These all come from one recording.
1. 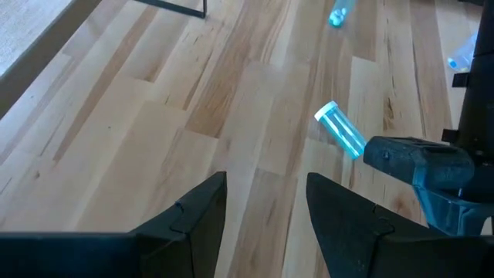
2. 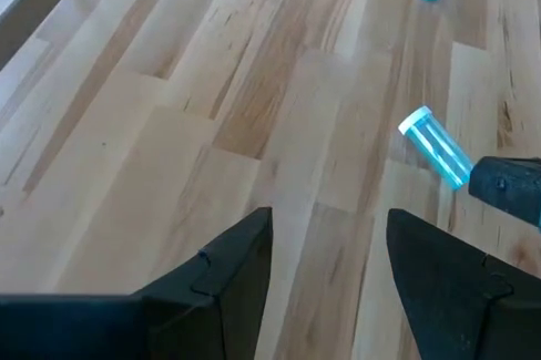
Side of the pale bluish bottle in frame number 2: right.
